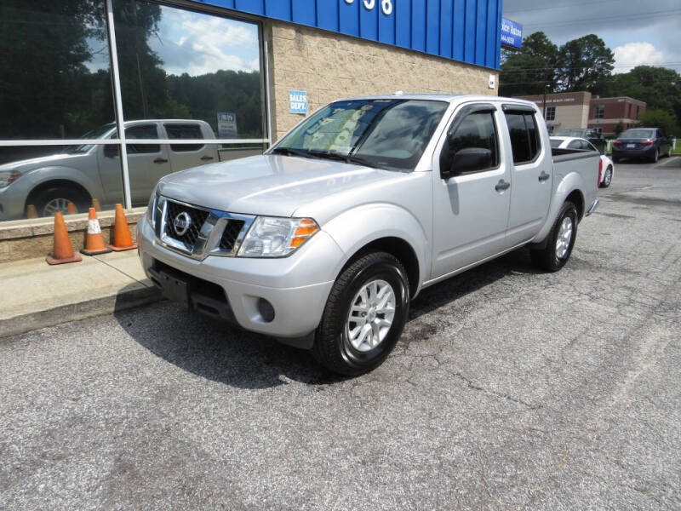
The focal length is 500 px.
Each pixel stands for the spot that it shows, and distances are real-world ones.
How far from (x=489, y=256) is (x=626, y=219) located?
21.8 ft

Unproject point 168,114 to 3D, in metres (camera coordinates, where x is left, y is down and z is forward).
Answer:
(2.49, -2.04, 7.27)

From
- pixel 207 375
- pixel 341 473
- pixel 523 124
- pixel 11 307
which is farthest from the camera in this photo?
pixel 523 124

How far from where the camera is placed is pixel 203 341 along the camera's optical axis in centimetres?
383

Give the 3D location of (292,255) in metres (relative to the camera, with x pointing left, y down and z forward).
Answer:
(0.27, 0.00, 2.84)

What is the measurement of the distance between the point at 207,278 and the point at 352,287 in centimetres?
88

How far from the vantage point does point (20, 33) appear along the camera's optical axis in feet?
19.5

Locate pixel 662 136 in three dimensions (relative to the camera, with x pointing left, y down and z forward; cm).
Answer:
(-1873, -690, 2914)

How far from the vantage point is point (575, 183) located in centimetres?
581

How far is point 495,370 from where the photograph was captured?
137 inches

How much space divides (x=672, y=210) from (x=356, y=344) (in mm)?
10431

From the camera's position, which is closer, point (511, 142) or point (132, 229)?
point (511, 142)

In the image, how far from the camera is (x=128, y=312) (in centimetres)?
451

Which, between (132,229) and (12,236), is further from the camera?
(132,229)

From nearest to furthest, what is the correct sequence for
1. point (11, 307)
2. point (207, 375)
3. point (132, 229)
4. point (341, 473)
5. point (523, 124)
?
point (341, 473) < point (207, 375) < point (11, 307) < point (523, 124) < point (132, 229)

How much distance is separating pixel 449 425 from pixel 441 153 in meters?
1.98

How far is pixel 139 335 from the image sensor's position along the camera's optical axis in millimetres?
3977

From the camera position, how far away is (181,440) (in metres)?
2.66

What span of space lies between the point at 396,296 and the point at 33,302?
3107 millimetres

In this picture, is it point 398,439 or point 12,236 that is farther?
point 12,236

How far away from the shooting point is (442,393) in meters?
3.19

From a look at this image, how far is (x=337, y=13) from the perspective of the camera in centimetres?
907

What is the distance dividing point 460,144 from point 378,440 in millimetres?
2448
